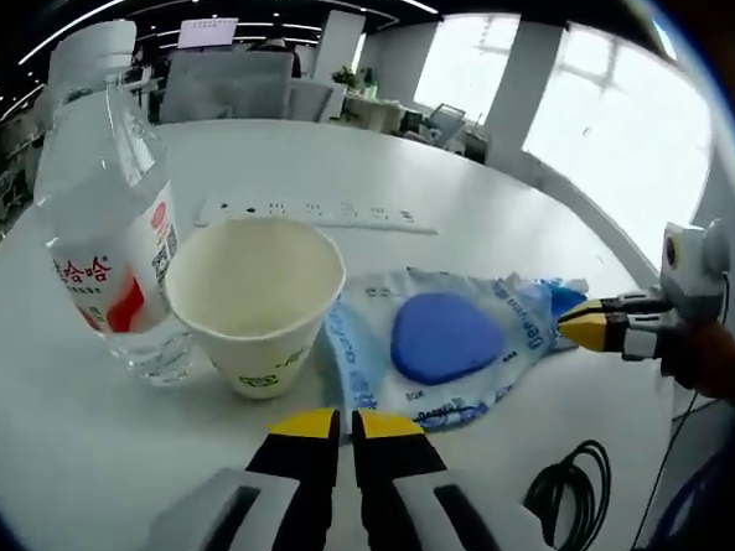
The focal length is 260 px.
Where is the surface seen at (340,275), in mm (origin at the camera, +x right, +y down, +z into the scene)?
(-11, 0, 110)

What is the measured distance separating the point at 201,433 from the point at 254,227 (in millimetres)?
123

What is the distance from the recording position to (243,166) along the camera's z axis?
0.340 meters

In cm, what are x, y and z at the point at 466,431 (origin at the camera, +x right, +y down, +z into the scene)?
(6.8, 10.4, 14.5)

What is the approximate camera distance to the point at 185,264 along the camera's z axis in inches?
3.84

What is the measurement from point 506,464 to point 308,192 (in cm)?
34.4

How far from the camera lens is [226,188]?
0.288 meters

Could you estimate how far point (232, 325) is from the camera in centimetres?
14.2

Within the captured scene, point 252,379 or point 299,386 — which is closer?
point 252,379

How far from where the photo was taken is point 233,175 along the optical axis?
317 mm

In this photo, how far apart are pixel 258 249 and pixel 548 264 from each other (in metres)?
0.395

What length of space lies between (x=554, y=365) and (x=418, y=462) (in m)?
0.220

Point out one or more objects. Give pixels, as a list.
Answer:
- paper cup [258, 296]

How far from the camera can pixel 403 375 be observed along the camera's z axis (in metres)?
0.165

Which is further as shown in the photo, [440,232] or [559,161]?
[559,161]

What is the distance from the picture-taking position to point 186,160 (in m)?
0.341

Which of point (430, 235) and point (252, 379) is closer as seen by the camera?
point (252, 379)

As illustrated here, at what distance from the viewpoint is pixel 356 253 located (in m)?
0.246
